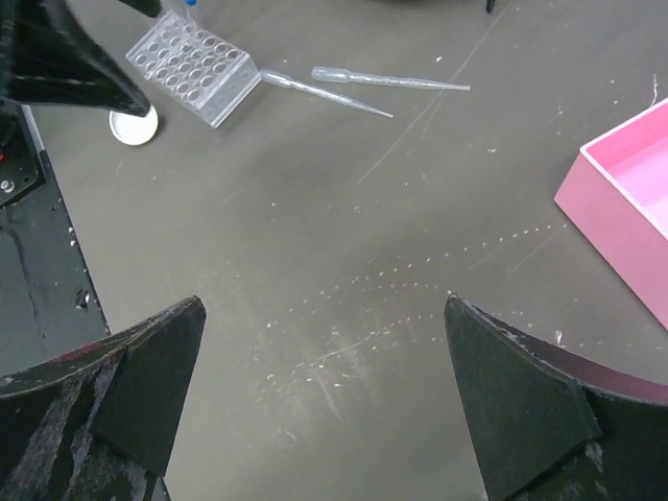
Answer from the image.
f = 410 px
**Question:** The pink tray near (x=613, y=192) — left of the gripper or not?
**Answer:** nope

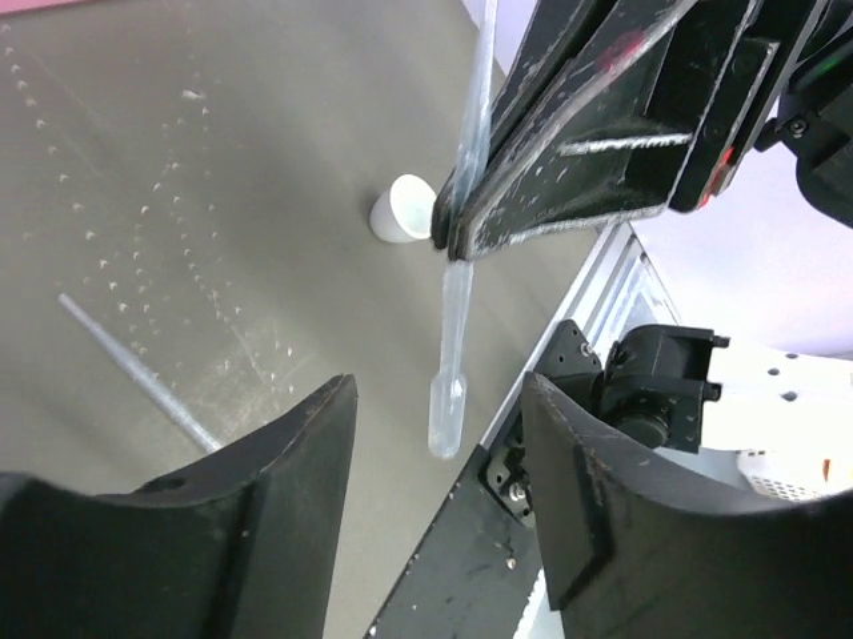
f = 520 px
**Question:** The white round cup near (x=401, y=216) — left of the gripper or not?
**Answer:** yep

